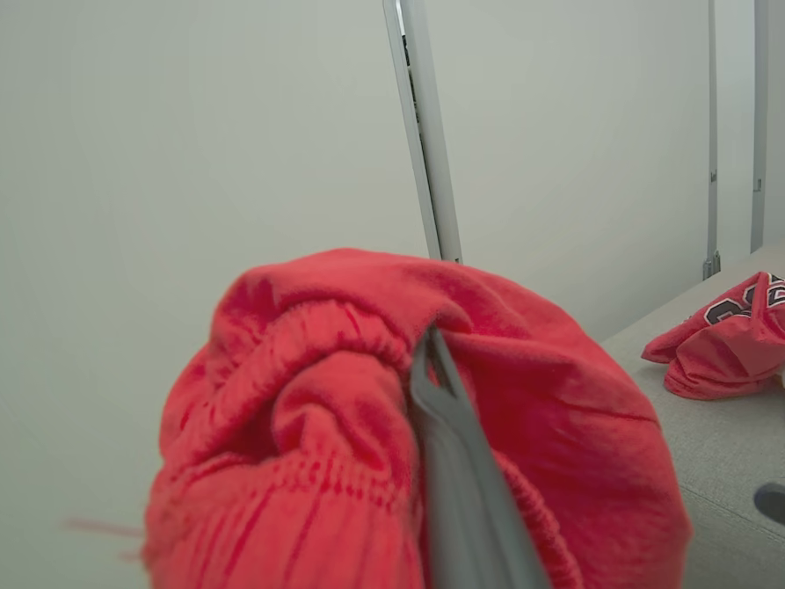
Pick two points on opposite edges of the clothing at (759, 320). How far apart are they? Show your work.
Actual size ≈ 13.8 cm
Edges: (743, 394), (770, 273)
Size in pixels = √((770 - 743)² + (394 - 273)²) = 124 px
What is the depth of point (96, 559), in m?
0.555
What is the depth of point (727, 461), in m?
0.421
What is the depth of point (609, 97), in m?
0.994
